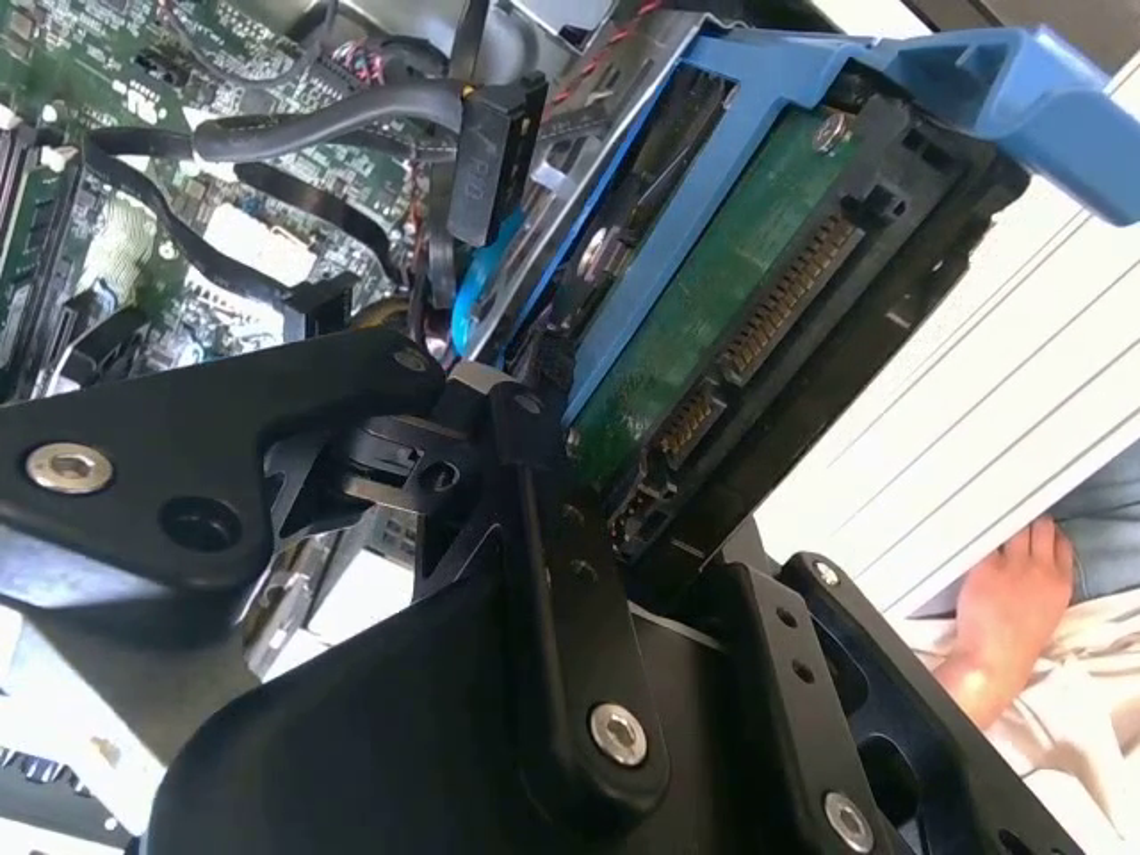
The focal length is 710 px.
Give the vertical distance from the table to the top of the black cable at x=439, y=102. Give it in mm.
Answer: 205 millimetres
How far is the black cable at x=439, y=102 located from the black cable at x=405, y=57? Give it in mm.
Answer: 190 millimetres
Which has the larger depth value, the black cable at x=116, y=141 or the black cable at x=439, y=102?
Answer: the black cable at x=116, y=141
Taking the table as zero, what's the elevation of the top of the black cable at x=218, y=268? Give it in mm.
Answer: 193 millimetres
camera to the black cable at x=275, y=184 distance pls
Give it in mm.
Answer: 188 millimetres
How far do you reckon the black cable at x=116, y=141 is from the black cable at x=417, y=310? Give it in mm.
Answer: 102 millimetres
